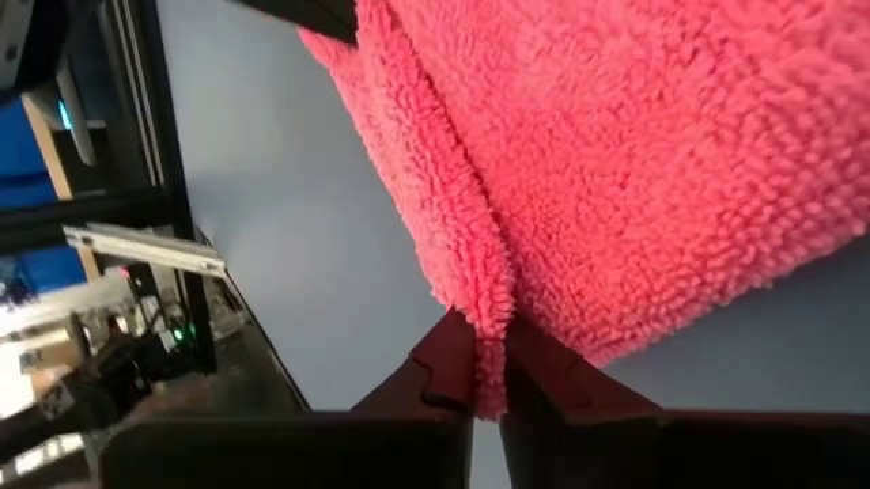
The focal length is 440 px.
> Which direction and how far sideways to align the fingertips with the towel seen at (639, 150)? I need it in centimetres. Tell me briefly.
From here, 3.2 centimetres right.
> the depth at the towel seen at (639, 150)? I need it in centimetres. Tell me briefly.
The camera is 9.2 centimetres from the towel seen at (639, 150).
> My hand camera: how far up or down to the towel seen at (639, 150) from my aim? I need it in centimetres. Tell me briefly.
Just 4.2 centimetres up.
